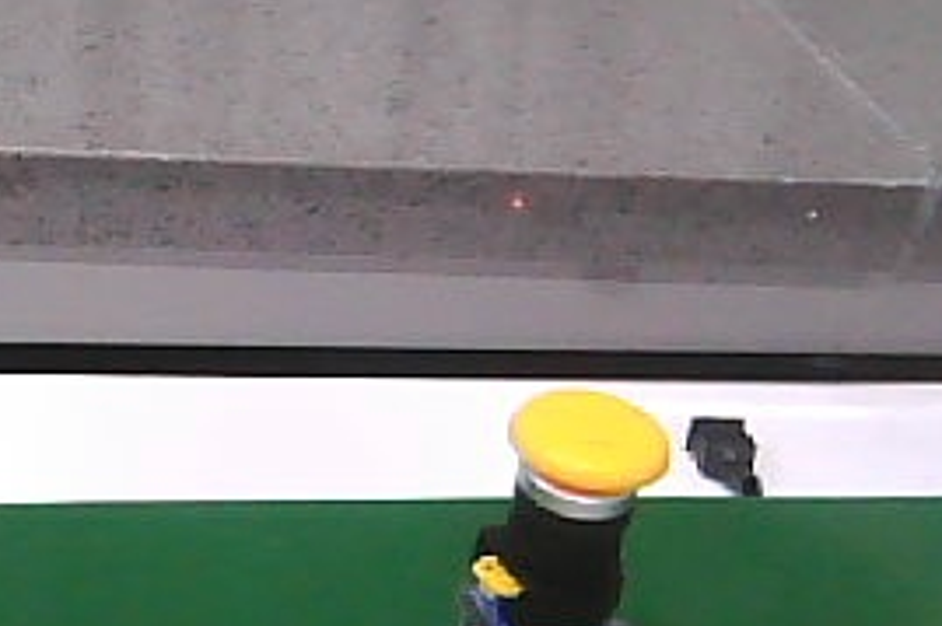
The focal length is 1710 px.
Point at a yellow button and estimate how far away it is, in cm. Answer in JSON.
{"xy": [583, 438], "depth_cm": 40.6}
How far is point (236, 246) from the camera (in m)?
0.641
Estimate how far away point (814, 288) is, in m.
0.693
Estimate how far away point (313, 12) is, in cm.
75.1
